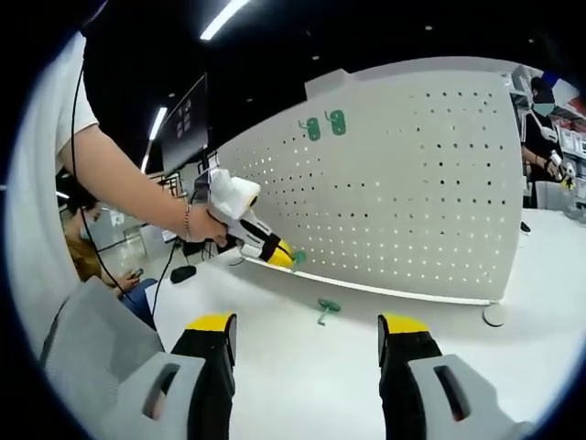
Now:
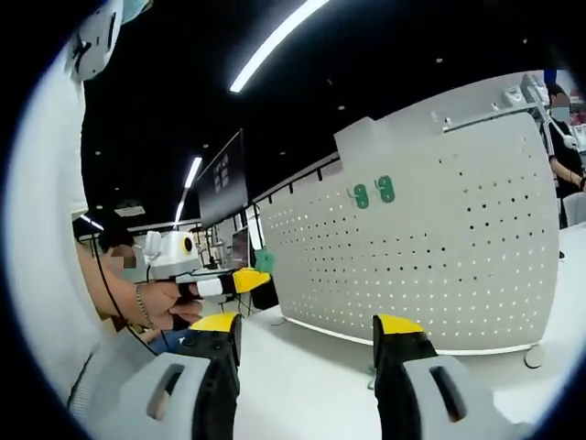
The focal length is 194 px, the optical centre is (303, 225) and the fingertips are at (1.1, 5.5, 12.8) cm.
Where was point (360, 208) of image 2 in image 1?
[311, 140]
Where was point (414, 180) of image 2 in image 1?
[367, 115]
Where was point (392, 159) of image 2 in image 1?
[349, 96]
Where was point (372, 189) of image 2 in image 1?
[323, 121]
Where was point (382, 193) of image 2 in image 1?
[333, 126]
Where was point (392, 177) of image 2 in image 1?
[345, 111]
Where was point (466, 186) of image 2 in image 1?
[422, 126]
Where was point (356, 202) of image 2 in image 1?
[308, 134]
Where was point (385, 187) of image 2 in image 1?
[336, 120]
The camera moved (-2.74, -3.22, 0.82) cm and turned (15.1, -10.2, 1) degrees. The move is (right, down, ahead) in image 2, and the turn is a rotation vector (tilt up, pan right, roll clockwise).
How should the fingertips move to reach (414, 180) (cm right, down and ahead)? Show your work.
Match in image 1: (367, 115)
Lens distortion: too large to triangulate
Estimated depth ~ 26.1 cm
Right of the camera ~ 17.2 cm
Down from the camera ~ -7.1 cm
Offset = (right, down, depth) - fingertips = (17.2, -7.1, 26.1) - (1.1, 5.5, 12.8) = (16.1, -12.6, 13.3) cm
Between the fingers? no
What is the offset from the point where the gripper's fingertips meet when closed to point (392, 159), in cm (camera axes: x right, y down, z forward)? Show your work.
Match in image 1: (349, 96)
Lens distortion: too large to triangulate
Estimated depth ~ 28.3 cm
Right of the camera ~ 14.6 cm
Down from the camera ~ -11.0 cm
Offset = (right, down, depth) - fingertips = (14.6, -11.0, 28.3) - (1.1, 5.5, 12.8) = (13.5, -16.5, 15.5) cm
Between the fingers? no
